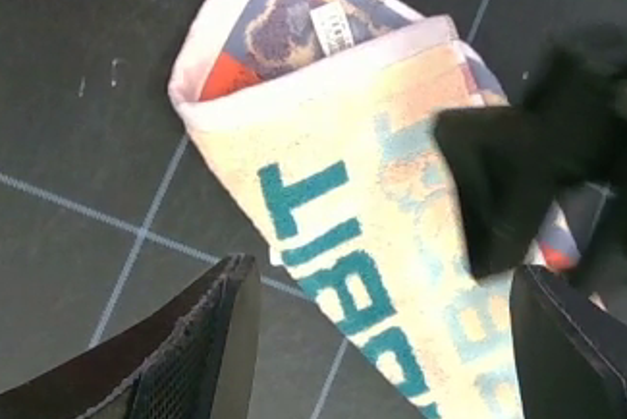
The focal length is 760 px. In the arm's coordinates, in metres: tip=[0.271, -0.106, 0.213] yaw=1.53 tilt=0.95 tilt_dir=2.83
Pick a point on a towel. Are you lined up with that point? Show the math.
Towel: pixel (311, 82)
Spot straight below the gripper: (227, 243)
Error right in the image ~ 0.032 m
Error up in the image ~ 0.070 m
Image right, in the arm's axes = (cos(yaw), sin(yaw)) = (cos(1.53), sin(1.53)) = (0.041, 0.999)
Image up, in the arm's axes = (-sin(yaw), cos(yaw)) = (-0.999, 0.041)
Move = error right * image right + error up * image up = 0.032 * (0.041, 0.999) + 0.070 * (-0.999, 0.041) = (-0.069, 0.035) m
Goal = tip + move = (0.271, -0.106) + (-0.069, 0.035) = (0.202, -0.071) m
Length of the move = sqrt((-0.069)**2 + 0.035**2) = 0.077 m
Lined up (within 0.02 m)? 0.077 >= 0.02, so no
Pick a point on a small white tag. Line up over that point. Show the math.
Small white tag: pixel (328, 18)
Spot straight below the gripper: (227, 243)
Error right in the image ~ 0.044 m
Error up in the image ~ 0.103 m
Image right, in the arm's axes = (cos(yaw), sin(yaw)) = (cos(1.53), sin(1.53)) = (0.041, 0.999)
Image up, in the arm's axes = (-sin(yaw), cos(yaw)) = (-0.999, 0.041)
Move = error right * image right + error up * image up = 0.044 * (0.041, 0.999) + 0.103 * (-0.999, 0.041) = (-0.101, 0.048) m
Goal = tip + move = (0.271, -0.106) + (-0.101, 0.048) = (0.170, -0.058) m
Length of the move = sqrt((-0.101)**2 + 0.048**2) = 0.112 m
Lined up before the move (within 0.02 m)? 0.112 >= 0.02, so no
